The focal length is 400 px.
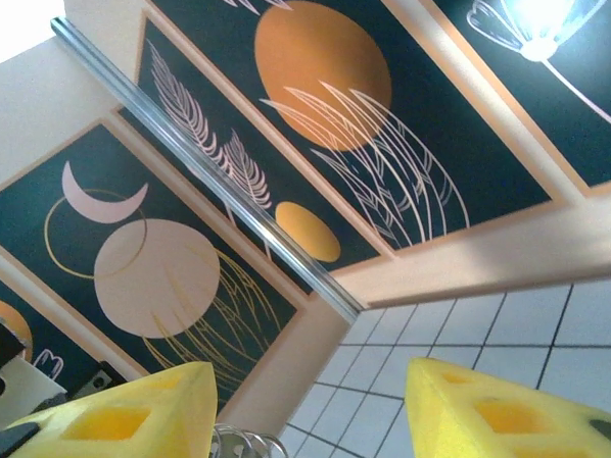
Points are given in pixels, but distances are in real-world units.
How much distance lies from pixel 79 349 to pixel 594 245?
84.9 cm

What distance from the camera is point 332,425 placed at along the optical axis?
2.276 feet

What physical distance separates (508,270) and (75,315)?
2.527 feet

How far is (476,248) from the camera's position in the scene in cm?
62.3

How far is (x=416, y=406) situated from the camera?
0.280 ft

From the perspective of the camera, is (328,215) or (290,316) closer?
(328,215)

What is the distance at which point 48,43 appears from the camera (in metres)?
0.855

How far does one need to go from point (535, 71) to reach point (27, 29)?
967 millimetres

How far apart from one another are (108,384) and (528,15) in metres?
0.458

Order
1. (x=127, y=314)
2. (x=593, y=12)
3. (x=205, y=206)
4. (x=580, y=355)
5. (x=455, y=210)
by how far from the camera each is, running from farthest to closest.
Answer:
1. (x=205, y=206)
2. (x=127, y=314)
3. (x=455, y=210)
4. (x=580, y=355)
5. (x=593, y=12)

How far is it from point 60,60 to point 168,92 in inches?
10.05

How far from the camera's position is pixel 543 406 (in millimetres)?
67

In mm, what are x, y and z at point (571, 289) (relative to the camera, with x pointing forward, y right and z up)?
(518, 342, -77)

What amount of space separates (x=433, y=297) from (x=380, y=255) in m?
0.127

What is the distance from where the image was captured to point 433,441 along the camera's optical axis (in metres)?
0.075

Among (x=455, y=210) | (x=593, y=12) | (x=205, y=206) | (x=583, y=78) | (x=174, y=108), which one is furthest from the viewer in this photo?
(x=205, y=206)

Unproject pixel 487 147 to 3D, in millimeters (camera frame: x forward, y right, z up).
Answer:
(493, 222, 100)

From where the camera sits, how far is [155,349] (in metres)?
0.808

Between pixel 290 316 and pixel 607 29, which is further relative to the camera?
pixel 290 316

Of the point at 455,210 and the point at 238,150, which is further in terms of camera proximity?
the point at 238,150

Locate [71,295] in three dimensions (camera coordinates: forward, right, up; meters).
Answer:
(0.765, -0.451, -0.128)

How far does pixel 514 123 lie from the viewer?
45.3 cm

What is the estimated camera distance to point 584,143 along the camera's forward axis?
0.423m
